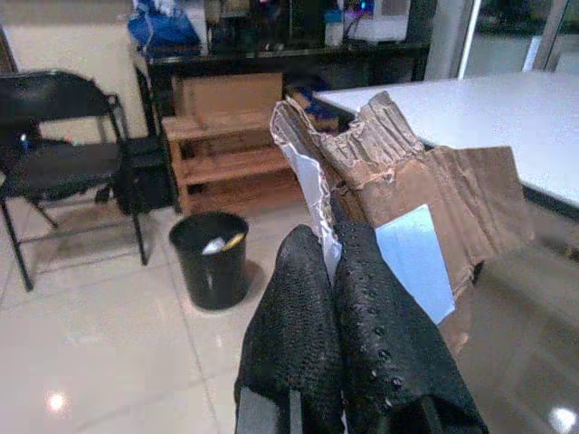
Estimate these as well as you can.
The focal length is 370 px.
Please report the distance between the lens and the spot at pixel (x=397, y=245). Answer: The spot at pixel (x=397, y=245) sits about 127 millimeters away.
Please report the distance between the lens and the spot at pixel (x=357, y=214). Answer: The spot at pixel (x=357, y=214) sits about 129 millimeters away.
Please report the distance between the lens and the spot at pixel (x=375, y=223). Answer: The spot at pixel (x=375, y=223) sits about 130 millimeters away.
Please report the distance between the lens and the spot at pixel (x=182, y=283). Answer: The spot at pixel (x=182, y=283) sits about 1255 millimeters away.
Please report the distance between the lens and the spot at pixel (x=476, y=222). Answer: The spot at pixel (x=476, y=222) sits about 157 millimeters away.
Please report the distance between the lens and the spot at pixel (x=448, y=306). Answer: The spot at pixel (x=448, y=306) sits about 135 millimeters away.
